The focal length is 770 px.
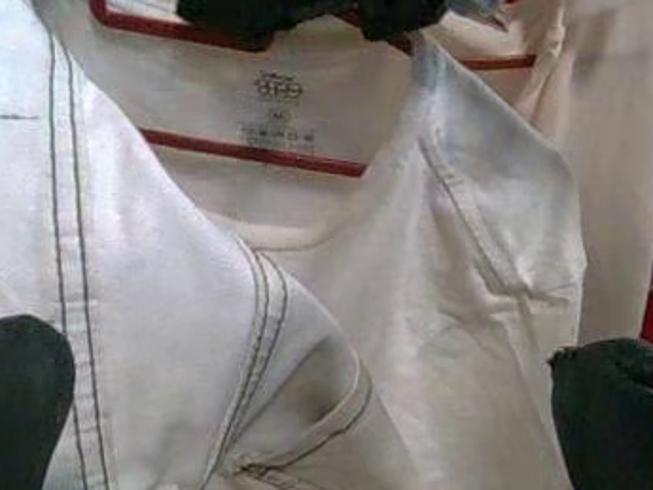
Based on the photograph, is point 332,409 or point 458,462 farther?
point 458,462

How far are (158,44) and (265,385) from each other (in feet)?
0.595

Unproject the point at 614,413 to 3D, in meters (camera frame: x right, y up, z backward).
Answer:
(0.032, -0.019, -0.090)

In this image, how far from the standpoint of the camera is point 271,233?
379 millimetres

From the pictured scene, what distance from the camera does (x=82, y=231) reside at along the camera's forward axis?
181 mm

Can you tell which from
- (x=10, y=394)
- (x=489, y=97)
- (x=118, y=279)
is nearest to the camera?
(x=10, y=394)

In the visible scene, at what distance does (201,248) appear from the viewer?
19.4 cm

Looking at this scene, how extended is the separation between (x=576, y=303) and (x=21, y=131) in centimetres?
26.9

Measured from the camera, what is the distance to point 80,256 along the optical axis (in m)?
0.179

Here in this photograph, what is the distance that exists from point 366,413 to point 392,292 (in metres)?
0.120

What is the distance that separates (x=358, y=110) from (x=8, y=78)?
17.9 cm

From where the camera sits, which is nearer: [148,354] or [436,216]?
[148,354]

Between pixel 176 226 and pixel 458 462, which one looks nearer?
pixel 176 226

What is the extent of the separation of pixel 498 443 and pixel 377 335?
0.327ft

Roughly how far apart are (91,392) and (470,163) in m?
0.210

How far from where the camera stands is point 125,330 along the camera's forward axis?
0.184m

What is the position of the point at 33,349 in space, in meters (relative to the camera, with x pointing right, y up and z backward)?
(-0.035, -0.012, -0.088)

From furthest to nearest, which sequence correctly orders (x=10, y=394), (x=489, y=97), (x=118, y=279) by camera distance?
(x=489, y=97) → (x=118, y=279) → (x=10, y=394)

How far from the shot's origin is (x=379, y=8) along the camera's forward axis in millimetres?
277

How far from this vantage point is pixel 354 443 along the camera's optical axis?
0.842 feet

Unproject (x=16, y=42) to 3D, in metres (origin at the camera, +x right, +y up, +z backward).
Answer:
(-0.081, 0.053, -0.199)

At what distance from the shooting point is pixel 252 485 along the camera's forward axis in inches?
10.93

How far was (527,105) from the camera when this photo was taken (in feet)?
1.402
